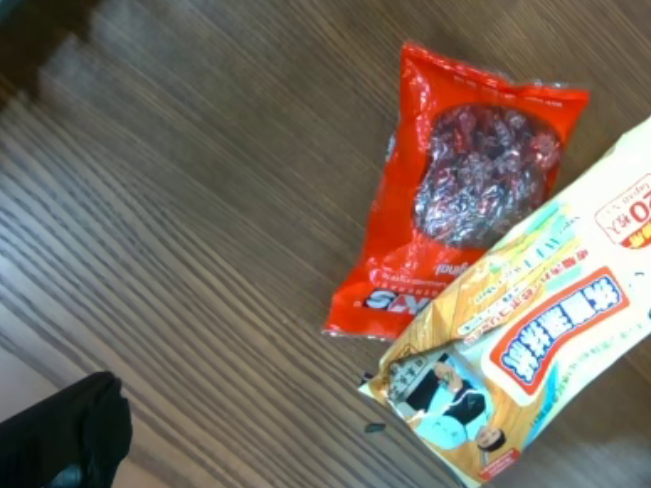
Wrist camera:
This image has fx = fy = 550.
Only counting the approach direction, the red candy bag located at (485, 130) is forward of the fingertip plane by 195 millimetres.
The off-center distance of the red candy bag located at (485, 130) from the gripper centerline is 42 millimetres to the right.
